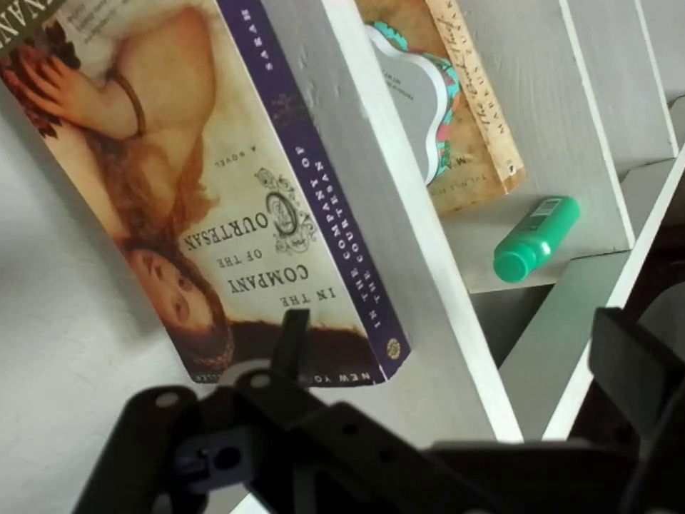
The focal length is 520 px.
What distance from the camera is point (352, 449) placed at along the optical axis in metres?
0.09

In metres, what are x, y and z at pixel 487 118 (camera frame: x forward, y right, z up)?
(0.342, 0.095, 0.091)

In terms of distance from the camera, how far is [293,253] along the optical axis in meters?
0.20

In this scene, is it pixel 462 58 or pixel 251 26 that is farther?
pixel 462 58

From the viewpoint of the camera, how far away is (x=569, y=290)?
0.34 m

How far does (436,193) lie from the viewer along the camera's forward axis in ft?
1.22

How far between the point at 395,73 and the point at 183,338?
0.640 ft

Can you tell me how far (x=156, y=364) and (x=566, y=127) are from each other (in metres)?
0.31

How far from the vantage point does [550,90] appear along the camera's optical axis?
344 mm

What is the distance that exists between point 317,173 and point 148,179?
8.8 cm

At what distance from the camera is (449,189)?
36.5 centimetres

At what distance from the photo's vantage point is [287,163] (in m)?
0.18

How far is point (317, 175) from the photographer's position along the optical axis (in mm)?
184

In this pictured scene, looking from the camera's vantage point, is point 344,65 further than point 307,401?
Yes

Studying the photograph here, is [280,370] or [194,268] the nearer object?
[280,370]

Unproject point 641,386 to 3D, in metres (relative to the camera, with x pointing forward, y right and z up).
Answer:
(0.131, 0.076, -0.033)

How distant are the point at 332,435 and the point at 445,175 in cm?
29.5

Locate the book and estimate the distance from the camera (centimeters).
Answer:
(239,214), 20.5 centimeters
